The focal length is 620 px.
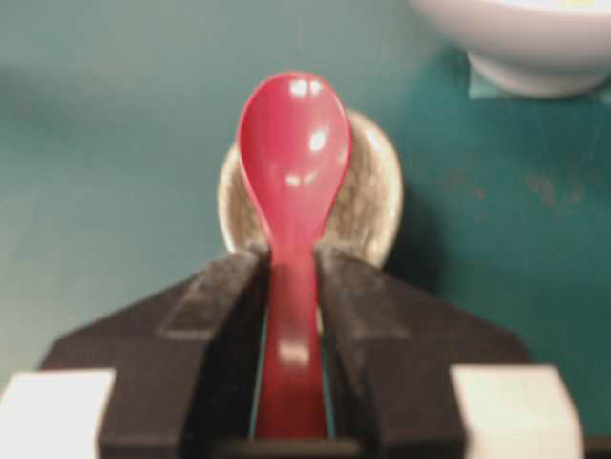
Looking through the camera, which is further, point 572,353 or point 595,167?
point 595,167

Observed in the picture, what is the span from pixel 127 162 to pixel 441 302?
0.19m

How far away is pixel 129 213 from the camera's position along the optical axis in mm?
249

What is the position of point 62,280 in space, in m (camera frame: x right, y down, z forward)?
(-0.090, 0.016, 0.233)

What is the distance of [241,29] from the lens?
311 mm

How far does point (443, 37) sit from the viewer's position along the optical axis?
0.29 meters

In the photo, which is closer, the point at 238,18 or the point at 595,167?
the point at 595,167

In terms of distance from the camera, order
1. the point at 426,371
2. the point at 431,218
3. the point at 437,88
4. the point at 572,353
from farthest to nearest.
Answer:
the point at 437,88 > the point at 431,218 > the point at 572,353 > the point at 426,371

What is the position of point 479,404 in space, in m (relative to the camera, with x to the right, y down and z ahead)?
(0.023, 0.021, 0.079)

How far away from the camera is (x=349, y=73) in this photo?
11.15 inches

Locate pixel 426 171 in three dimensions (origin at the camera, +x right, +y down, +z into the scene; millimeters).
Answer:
(49, -26, 245)

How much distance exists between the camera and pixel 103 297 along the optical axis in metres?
0.23

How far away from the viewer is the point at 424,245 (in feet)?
0.74

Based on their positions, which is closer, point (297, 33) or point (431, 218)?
point (431, 218)

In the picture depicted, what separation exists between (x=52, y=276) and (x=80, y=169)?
0.177 feet

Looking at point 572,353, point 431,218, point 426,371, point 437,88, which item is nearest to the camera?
point 426,371

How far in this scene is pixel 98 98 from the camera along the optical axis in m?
0.29

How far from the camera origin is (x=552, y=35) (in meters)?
0.19

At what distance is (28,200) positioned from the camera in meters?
0.26

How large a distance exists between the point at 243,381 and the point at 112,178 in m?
0.16

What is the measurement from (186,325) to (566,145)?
198mm

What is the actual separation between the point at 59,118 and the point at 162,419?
24.3cm

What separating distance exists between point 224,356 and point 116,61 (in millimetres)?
242
